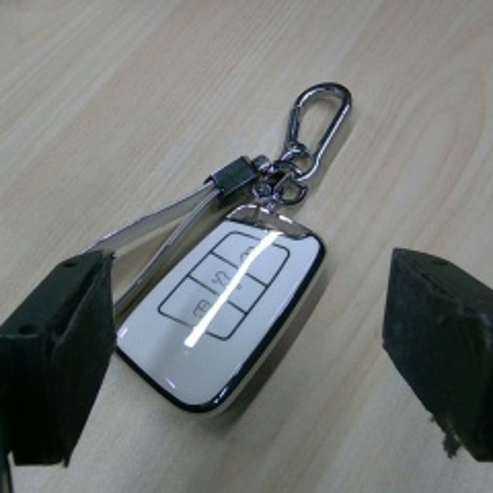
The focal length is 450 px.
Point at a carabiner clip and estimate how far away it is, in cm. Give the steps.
Position in the image: (296, 150)
Edges: (290, 118), (332, 140)
Span in pixels = sqrt((332 - 290)^2 + (140 - 118)^2) = 47 px
True span ≈ 1.8 cm
Distance = focal length * true span / span in pixels = 450 * 1.8 / 47 = 17.2 cm
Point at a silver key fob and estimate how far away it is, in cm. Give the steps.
Position in the image: (202, 329)
Edges: (155, 387), (295, 223)
Span in pixels = sqrt((295 - 155)^2 + (387 - 223)^2) = 216 px
True span ≈ 6.4 cm
Distance = focal length * true span / span in pixels = 450 * 6.4 / 216 = 13.3 cm
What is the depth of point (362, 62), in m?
0.183
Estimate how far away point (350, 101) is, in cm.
16.9
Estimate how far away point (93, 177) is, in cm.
17.2
